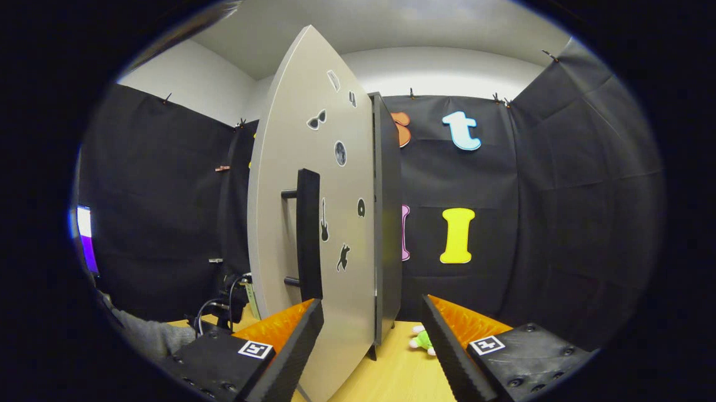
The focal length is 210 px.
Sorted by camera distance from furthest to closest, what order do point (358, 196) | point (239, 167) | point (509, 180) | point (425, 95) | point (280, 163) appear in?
point (239, 167) > point (425, 95) > point (509, 180) > point (358, 196) > point (280, 163)

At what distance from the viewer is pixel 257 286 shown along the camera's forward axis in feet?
0.443

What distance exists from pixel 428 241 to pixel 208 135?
1683 millimetres

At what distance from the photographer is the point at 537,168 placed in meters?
0.641

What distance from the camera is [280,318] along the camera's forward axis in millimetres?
101

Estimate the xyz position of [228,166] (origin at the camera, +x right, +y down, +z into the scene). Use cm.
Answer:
(-97.5, -29.9, 125.9)

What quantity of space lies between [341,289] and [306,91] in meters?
0.318

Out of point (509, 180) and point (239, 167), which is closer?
point (509, 180)

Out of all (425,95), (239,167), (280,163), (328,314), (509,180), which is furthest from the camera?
(239,167)

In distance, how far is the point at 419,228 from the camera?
0.903m

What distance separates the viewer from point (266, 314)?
13.0cm

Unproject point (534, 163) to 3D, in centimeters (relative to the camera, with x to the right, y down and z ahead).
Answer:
(83.3, -21.6, 66.1)

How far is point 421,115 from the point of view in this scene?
964 millimetres

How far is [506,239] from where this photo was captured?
30.63 inches

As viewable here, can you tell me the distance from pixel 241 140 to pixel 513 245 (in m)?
1.914

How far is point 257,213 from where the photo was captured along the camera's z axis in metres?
0.143

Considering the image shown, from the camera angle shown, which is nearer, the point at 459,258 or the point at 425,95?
the point at 459,258

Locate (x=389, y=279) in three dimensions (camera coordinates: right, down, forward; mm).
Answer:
(89, 254, 521)

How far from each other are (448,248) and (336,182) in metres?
0.789

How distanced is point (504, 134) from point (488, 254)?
29.26 inches

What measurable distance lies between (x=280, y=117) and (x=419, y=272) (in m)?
0.941

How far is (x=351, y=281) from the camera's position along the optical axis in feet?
1.027

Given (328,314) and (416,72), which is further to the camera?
(416,72)
